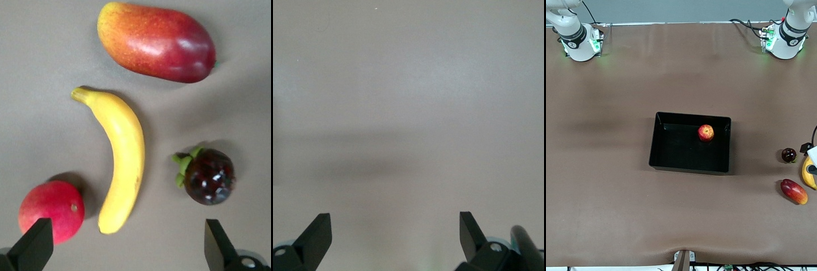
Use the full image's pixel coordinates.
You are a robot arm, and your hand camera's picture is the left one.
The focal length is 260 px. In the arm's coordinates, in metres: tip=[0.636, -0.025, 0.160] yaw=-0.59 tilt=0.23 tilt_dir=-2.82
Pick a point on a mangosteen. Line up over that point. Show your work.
Mangosteen: pixel (208, 176)
Spot straight below the gripper: (154, 149)
Gap right in the image: about 0.061 m
Gap up in the image: about -0.011 m
Image right, in the arm's axes = (cos(yaw), sin(yaw)) = (cos(-0.59), sin(-0.59)) = (0.831, -0.556)
Image up, in the arm's axes = (-sin(yaw), cos(yaw)) = (0.556, 0.831)
Move = gap right * image right + gap up * image up = 0.061 * (0.831, -0.556) + (-0.011) * (0.556, 0.831) = (0.045, -0.043) m
New position = tip + move = (0.636, -0.025) + (0.045, -0.043) = (0.681, -0.068) m
Length of the move = sqrt(0.045^2 + (-0.043)^2) = 0.062 m
Lined up to begin with (within 0.02 m)? 0.062 >= 0.02, so no
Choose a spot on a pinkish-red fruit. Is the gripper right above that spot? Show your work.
Pinkish-red fruit: pixel (51, 210)
Spot straight below the gripper: (154, 149)
Gap right in the image: about -0.113 m
Gap up in the image: about -0.056 m
Image right, in the arm's axes = (cos(yaw), sin(yaw)) = (cos(-0.59), sin(-0.59)) = (0.831, -0.556)
Image up, in the arm's axes = (-sin(yaw), cos(yaw)) = (0.556, 0.831)
Move = gap right * image right + gap up * image up = -0.113 * (0.831, -0.556) + (-0.056) * (0.556, 0.831) = (-0.125, 0.016) m
New position = tip + move = (0.636, -0.025) + (-0.125, 0.016) = (0.511, -0.009) m
Length of the move = sqrt((-0.125)^2 + 0.016^2) = 0.126 m
Lined up (within 0.02 m)? 0.126 >= 0.02, so no
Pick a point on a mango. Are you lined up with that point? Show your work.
Mango: pixel (156, 41)
Spot straight below the gripper: (154, 149)
Gap right in the image: about 0.008 m
Gap up in the image: about 0.122 m
Image right, in the arm's axes = (cos(yaw), sin(yaw)) = (cos(-0.59), sin(-0.59)) = (0.831, -0.556)
Image up, in the arm's axes = (-sin(yaw), cos(yaw)) = (0.556, 0.831)
Move = gap right * image right + gap up * image up = 0.008 * (0.831, -0.556) + 0.122 * (0.556, 0.831) = (0.074, 0.097) m
New position = tip + move = (0.636, -0.025) + (0.074, 0.097) = (0.710, 0.072) m
Length of the move = sqrt(0.074^2 + 0.097^2) = 0.122 m
Lined up (within 0.02 m)? 0.122 >= 0.02, so no
